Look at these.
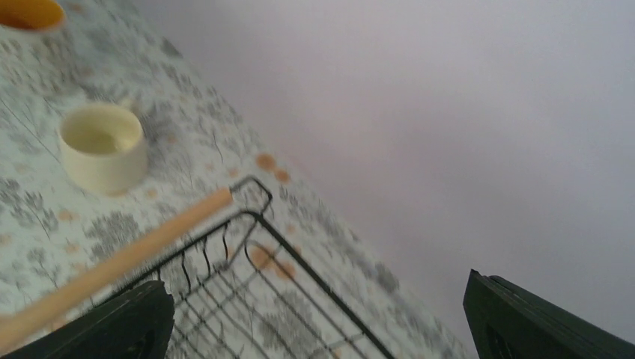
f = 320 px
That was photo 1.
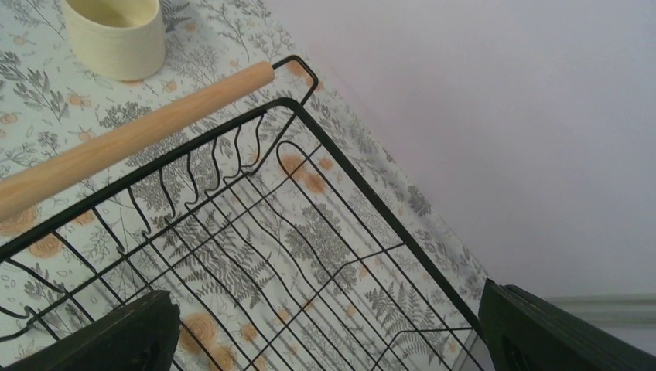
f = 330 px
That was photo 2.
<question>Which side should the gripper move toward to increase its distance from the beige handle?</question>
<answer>right</answer>
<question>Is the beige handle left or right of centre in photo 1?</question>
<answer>left</answer>
